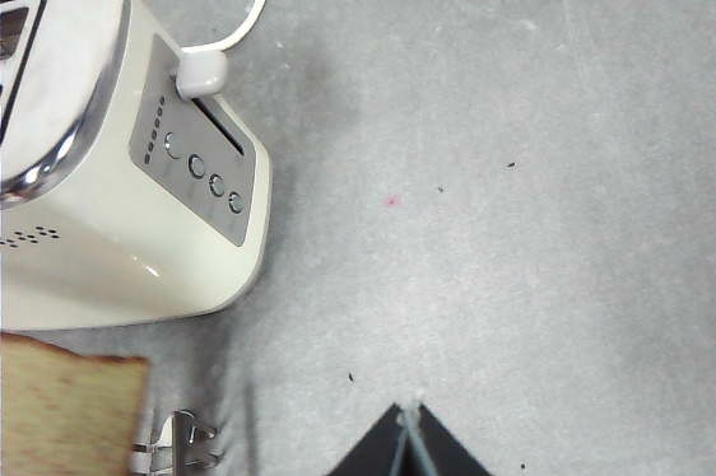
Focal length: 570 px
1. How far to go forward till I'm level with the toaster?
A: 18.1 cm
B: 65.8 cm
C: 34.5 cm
A
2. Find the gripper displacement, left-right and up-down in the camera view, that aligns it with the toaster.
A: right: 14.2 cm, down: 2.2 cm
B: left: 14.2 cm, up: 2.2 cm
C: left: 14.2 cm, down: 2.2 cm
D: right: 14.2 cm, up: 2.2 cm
B
